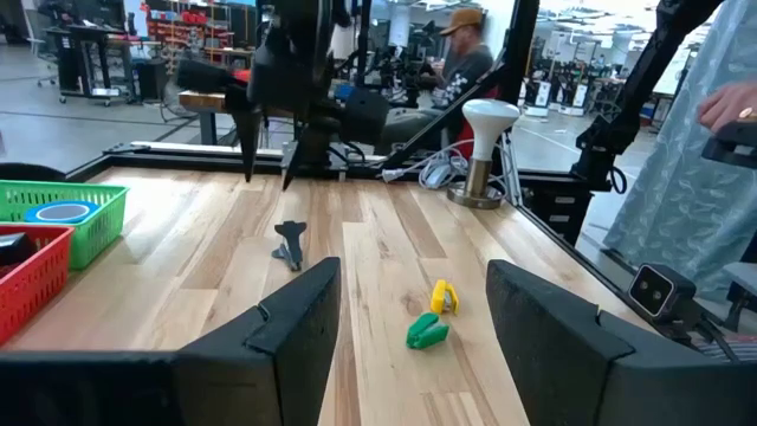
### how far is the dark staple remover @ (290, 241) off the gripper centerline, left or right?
Left by 11.4 cm

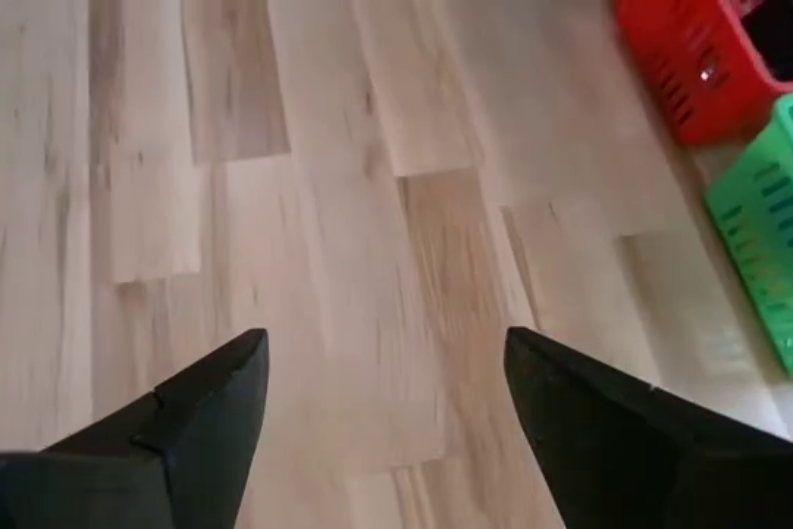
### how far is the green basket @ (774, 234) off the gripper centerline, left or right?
Right by 15.7 cm

